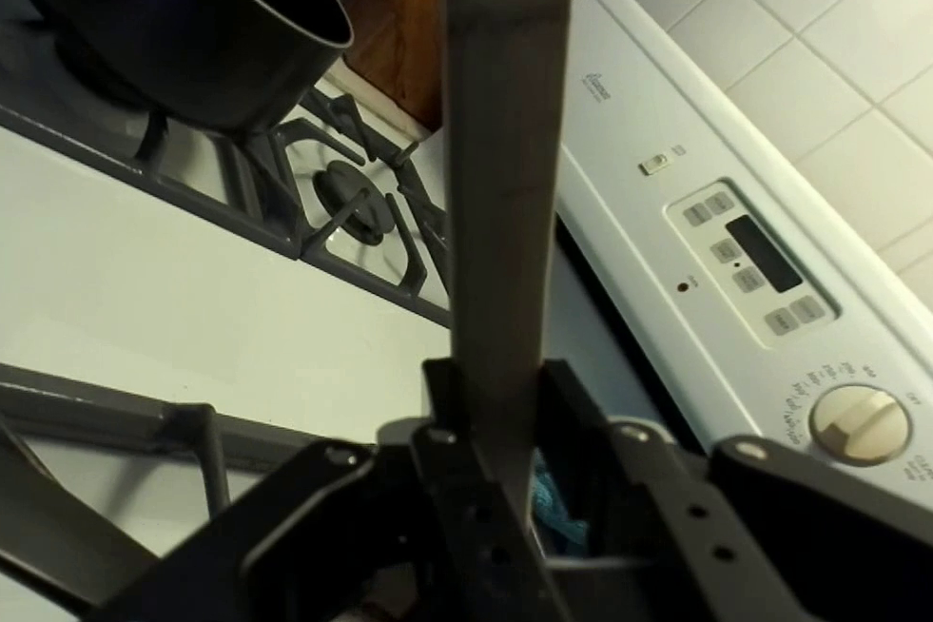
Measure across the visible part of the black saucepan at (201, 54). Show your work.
Actual span ≈ 14.5 cm
Endpoints: (63, 54), (340, 54)
Span in the image = 340 − 63 = 277 px
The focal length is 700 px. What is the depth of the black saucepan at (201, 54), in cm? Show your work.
Depth = focal length × actual span ÷ span in the image = 700 × 14.5 ÷ 277 = 36.6 cm
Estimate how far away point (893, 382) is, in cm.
44.5
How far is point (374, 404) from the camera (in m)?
0.42
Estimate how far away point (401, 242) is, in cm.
59.8
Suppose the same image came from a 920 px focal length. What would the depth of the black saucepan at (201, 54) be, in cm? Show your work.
Depth = focal length × actual span ÷ span in the image = 920 × 14.5 ÷ 277 = 48.2 cm
